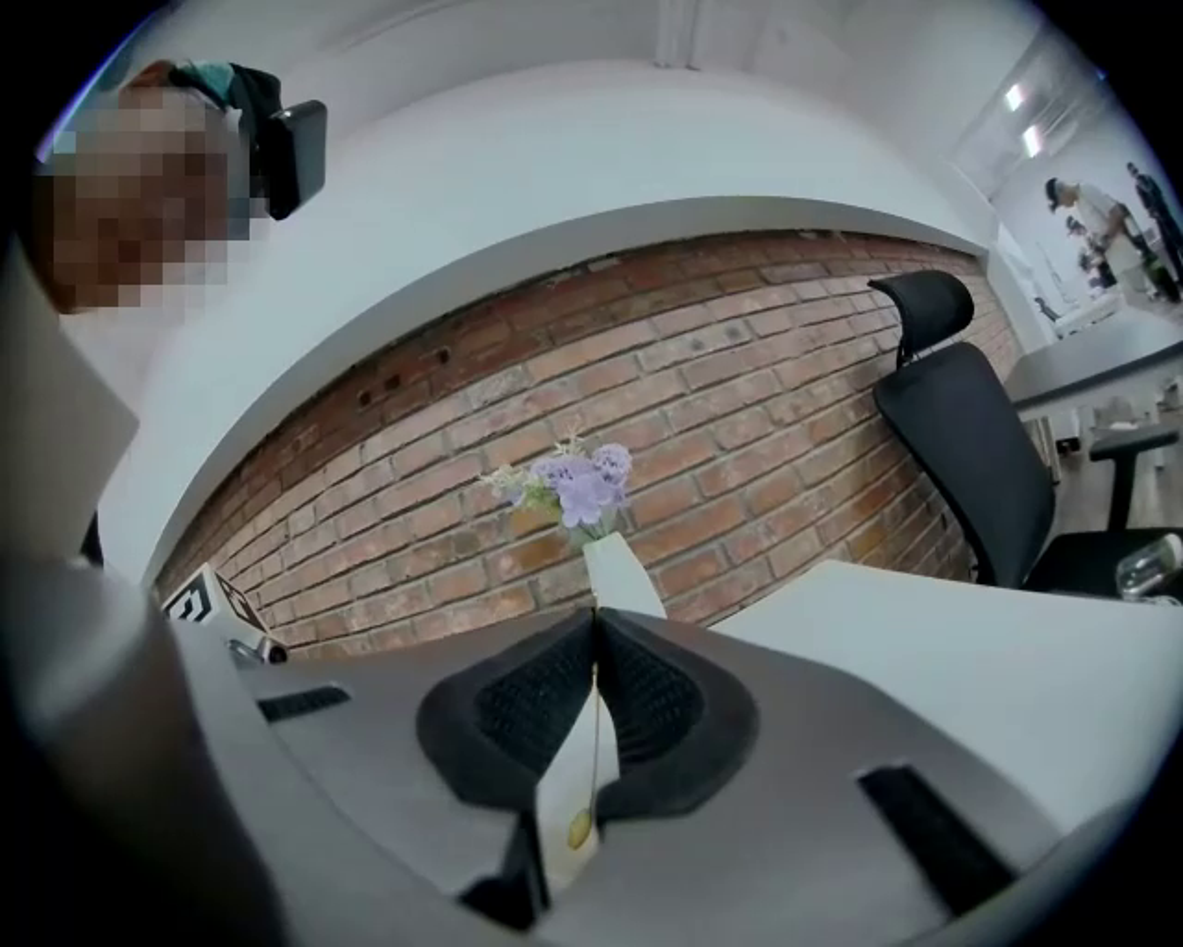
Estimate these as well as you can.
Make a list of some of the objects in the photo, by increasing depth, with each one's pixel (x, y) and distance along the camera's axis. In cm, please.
1. purple flower bouquet: [585, 492], 27.4 cm
2. white vase: [618, 579], 29.7 cm

